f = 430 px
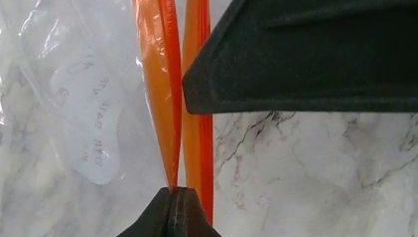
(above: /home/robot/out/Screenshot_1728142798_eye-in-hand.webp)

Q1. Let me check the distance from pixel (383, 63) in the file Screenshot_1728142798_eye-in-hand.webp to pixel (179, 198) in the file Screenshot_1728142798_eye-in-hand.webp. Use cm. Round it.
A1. about 7 centimetres

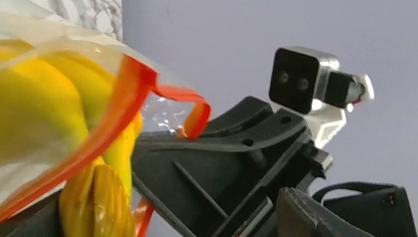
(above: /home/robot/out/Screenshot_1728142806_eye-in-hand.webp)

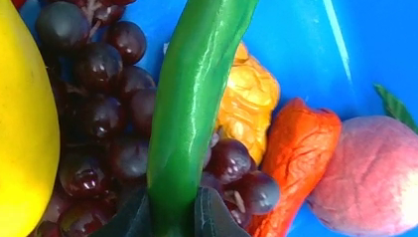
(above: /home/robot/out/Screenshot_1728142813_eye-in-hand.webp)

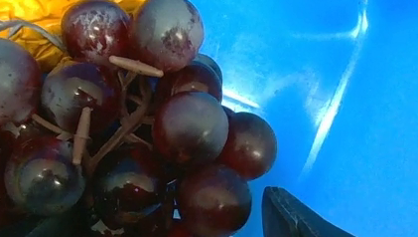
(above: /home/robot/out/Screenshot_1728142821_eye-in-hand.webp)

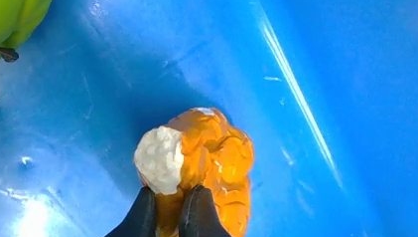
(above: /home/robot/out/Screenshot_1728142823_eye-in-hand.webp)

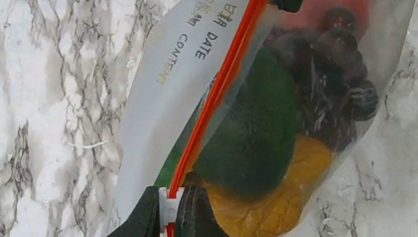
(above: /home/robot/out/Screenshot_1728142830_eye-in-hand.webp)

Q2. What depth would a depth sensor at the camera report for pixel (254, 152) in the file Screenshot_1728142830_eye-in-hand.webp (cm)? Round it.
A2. about 19 centimetres

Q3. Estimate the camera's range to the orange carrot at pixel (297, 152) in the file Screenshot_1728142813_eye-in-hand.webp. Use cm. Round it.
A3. about 23 centimetres

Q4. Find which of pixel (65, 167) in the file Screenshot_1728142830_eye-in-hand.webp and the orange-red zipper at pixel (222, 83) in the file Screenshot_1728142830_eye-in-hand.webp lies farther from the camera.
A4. pixel (65, 167) in the file Screenshot_1728142830_eye-in-hand.webp

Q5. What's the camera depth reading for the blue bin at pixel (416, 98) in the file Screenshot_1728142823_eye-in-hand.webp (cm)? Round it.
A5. about 15 centimetres

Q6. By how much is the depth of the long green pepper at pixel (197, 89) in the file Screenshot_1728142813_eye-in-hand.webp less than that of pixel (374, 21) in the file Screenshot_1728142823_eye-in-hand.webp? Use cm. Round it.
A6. 3 centimetres

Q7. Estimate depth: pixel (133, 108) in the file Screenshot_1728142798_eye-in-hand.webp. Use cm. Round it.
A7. about 27 centimetres

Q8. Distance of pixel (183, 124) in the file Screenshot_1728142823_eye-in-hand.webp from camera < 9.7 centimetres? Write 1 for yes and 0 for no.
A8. 0

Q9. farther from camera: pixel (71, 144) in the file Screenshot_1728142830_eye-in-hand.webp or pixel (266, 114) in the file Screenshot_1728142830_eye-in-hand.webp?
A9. pixel (71, 144) in the file Screenshot_1728142830_eye-in-hand.webp

